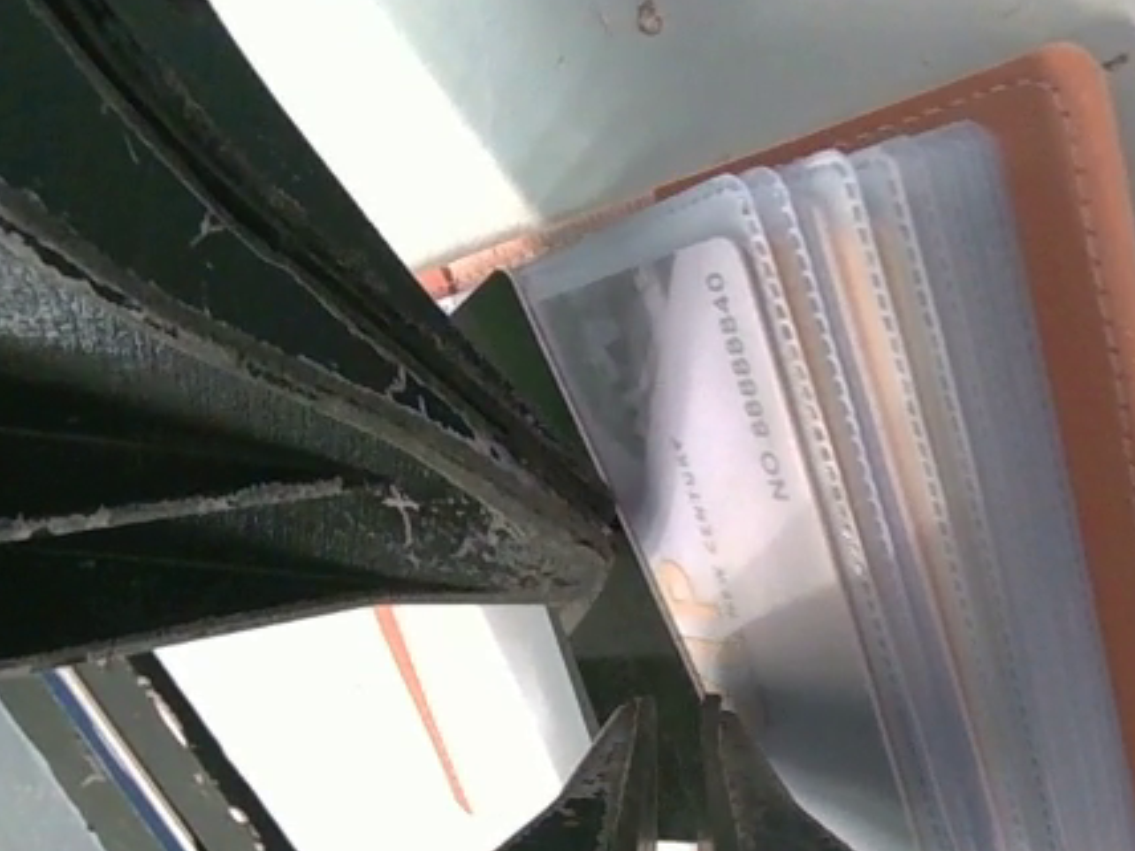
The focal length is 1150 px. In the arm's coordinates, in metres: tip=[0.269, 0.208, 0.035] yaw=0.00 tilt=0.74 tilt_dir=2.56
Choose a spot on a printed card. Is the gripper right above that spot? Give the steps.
Printed card: pixel (719, 401)
Going straight down, the gripper lands at: (782, 646)
Gap right in the image ≈ 0.006 m, after correcting for the viewing angle (in raw pixels, the point is left of the landing spot)
Gap up in the image ≈ 0.046 m
Image right, in the arm's axes = (cos(yaw), sin(yaw)) = (cos(0.00), sin(0.00)) = (1.000, 0.000)
Image up, in the arm's axes = (-sin(yaw), cos(yaw)) = (0.000, 1.000)
Move = gap right × image right + gap up × image up = 0.006 × (1.000, 0.000) + 0.046 × (0.000, 1.000) = (0.006, 0.046) m
Goal = tip + move = (0.269, 0.208) + (0.006, 0.046) = (0.275, 0.254) m
Distance to move = √(0.006² + 0.046²) = 0.046 m
Lined up (within 0.02 m)? 0.046 ≥ 0.02, so no
